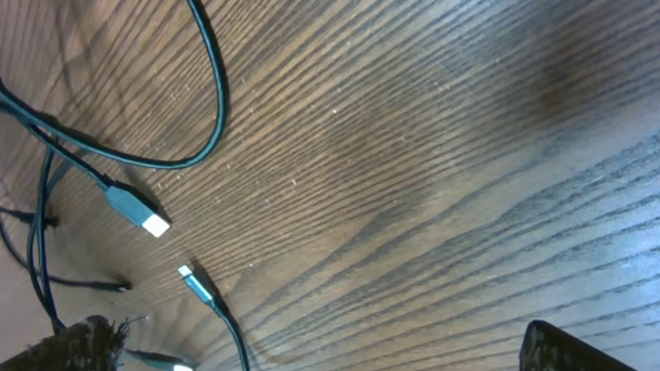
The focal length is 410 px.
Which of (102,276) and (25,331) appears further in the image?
(25,331)

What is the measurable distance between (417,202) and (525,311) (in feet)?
0.203

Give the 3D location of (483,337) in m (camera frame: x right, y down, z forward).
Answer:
(0.068, 0.067, 0.178)

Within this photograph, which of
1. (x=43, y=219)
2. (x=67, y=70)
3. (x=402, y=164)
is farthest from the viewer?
(x=43, y=219)

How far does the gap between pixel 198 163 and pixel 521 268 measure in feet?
0.532

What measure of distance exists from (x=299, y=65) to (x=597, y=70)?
0.336 ft

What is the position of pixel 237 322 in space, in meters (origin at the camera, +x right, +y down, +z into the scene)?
(-0.061, 0.090, 0.266)

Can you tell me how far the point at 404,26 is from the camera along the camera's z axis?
0.457 ft

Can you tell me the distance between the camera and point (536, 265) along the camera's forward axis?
15.3cm

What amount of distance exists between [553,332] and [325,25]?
0.123m

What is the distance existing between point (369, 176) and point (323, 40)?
0.186 ft

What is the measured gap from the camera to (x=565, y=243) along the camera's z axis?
145 millimetres

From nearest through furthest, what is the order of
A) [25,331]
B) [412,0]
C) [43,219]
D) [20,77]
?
[412,0], [20,77], [43,219], [25,331]

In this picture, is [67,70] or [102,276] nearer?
[67,70]

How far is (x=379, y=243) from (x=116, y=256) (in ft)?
0.737

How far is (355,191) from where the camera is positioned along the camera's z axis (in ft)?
0.582

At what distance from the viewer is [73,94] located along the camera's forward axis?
0.245 m

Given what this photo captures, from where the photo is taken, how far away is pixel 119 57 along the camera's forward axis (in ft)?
0.694

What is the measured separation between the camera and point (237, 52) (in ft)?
0.576

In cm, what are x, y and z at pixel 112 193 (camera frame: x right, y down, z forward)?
(-13.4, 0.5, 24.8)

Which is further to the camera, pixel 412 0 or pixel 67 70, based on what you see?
pixel 67 70

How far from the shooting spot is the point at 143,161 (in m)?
0.235

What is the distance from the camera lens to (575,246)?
5.65 inches
